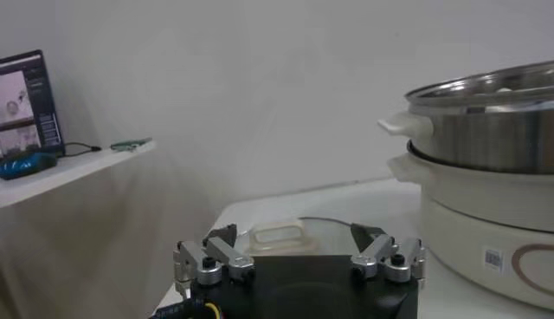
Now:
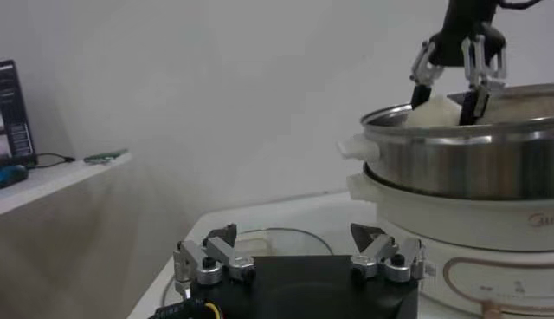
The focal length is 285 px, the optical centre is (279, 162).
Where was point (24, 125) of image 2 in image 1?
[52, 115]
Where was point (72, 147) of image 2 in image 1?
[98, 137]
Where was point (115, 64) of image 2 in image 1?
[138, 51]
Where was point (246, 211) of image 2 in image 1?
[272, 200]
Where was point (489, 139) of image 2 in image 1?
out of view
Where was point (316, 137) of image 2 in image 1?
[346, 122]
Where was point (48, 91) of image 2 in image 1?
[74, 81]
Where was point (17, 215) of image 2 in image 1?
[48, 205]
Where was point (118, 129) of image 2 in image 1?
[142, 118]
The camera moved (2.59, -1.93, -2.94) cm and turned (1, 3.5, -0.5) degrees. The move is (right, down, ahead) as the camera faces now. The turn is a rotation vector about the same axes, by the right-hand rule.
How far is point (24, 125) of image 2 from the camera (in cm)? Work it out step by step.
In image 1: (52, 115)
Lens distortion: small
With the camera's turn undone = (52, 115) rotated by (-1, -3.5, 0.5) degrees = (23, 116)
Parallax in y = 116 - 125 = -9 px, too small to triangulate
Depth ≈ 66.5 cm
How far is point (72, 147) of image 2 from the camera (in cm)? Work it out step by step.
In image 1: (98, 137)
Lens distortion: small
With the camera's turn undone = (98, 137) rotated by (-1, -3.5, 0.5) degrees = (73, 139)
Parallax in y = 139 - 147 = -8 px, too small to triangulate
Depth ≈ 76.6 cm
